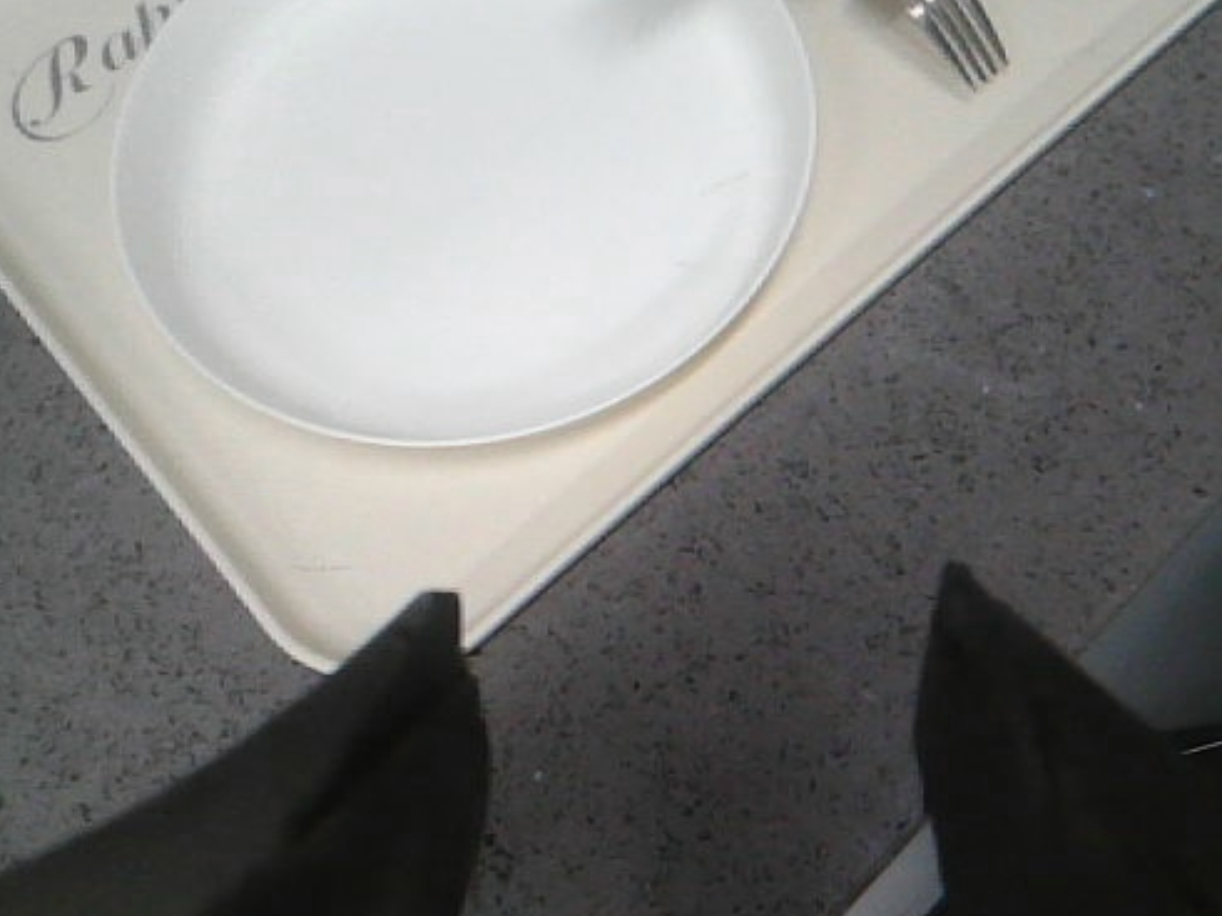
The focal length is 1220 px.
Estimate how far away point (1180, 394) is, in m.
0.302
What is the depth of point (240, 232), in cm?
33.0
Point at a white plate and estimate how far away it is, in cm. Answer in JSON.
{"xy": [464, 158], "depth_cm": 33.7}
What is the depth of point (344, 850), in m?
0.081
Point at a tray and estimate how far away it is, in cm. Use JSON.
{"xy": [324, 531], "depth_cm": 29.6}
